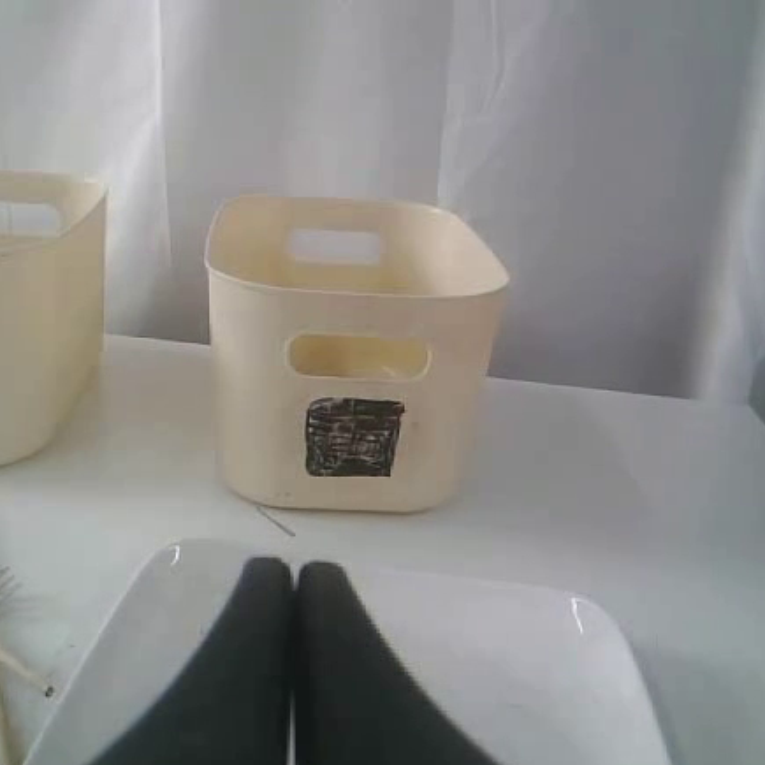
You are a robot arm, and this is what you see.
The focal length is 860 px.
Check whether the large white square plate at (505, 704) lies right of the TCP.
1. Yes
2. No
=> 1. Yes
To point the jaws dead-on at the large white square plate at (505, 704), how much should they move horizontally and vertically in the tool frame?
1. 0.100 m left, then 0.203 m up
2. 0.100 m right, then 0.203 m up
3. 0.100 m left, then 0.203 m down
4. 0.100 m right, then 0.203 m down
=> 4. 0.100 m right, then 0.203 m down
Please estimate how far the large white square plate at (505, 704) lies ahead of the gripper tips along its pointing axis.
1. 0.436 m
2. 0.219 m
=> 2. 0.219 m
